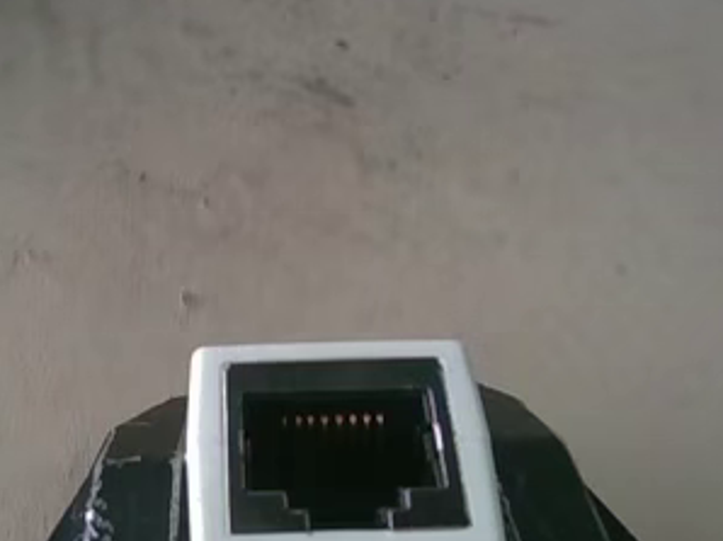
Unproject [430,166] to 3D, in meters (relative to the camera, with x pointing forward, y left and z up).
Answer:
(0.150, -0.010, 0.015)

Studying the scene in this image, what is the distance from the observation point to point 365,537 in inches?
2.65

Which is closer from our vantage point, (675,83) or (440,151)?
(440,151)

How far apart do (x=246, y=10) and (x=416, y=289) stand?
67 mm

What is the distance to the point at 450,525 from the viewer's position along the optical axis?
0.069m

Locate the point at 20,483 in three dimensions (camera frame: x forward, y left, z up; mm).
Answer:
(99, 37, -23)

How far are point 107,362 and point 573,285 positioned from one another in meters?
0.065

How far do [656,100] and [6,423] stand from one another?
0.121 m

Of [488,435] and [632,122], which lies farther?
[632,122]

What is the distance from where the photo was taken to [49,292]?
0.120m

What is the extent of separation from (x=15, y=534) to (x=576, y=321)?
0.078 m

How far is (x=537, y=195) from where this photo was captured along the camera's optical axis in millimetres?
150

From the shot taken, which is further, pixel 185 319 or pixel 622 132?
pixel 622 132

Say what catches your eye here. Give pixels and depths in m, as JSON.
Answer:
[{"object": "white coupler", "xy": [345, 513], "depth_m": 0.069}]

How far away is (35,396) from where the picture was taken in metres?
0.108

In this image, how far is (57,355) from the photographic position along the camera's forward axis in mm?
113

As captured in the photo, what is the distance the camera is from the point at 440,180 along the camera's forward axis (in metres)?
0.148

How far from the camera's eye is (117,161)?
139 millimetres
